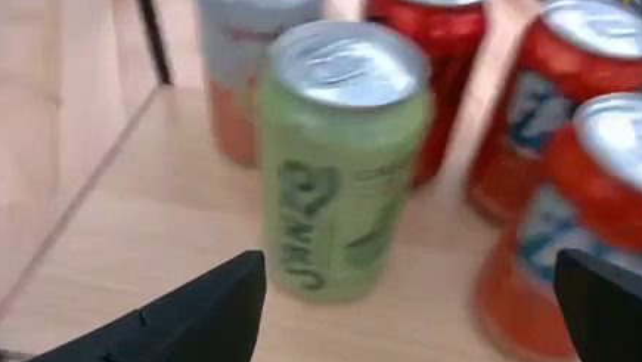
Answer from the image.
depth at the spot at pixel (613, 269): 3 inches
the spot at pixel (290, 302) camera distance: 9 inches
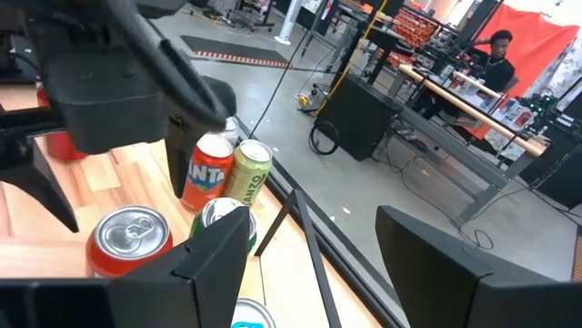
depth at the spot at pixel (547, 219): 128 inches
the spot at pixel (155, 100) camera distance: 6 inches
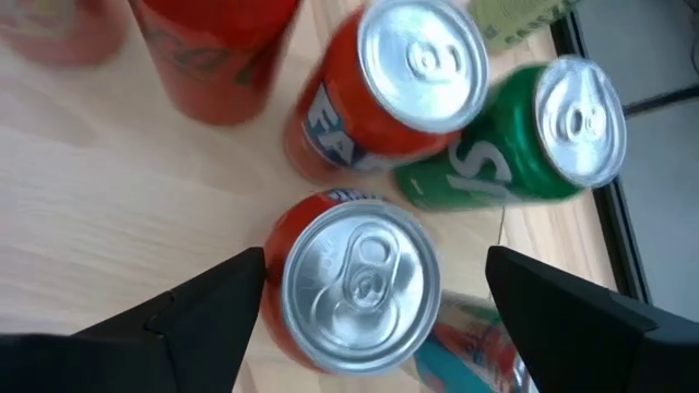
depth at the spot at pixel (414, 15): 5 inches
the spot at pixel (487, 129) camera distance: 6 inches
